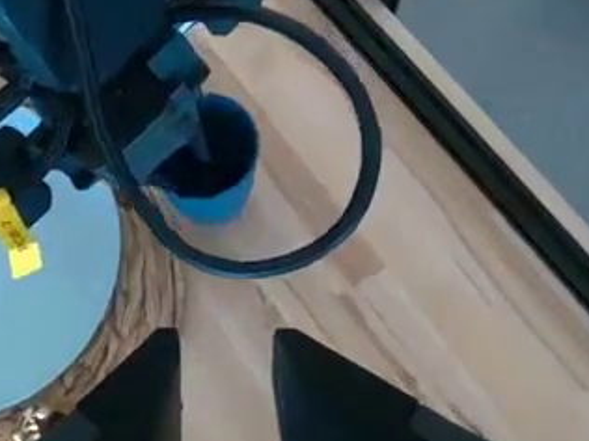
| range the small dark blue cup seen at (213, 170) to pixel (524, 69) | 129 cm |
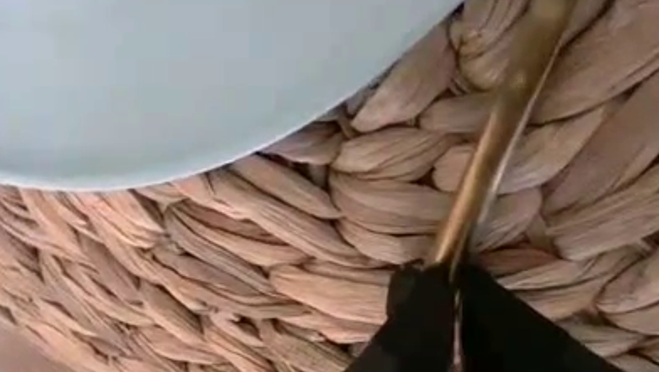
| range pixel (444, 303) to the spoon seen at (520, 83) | 4 cm |
